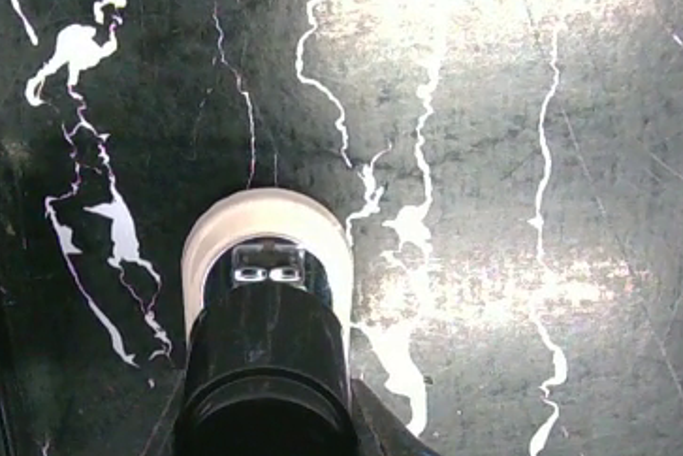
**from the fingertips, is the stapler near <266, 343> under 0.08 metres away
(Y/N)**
Y

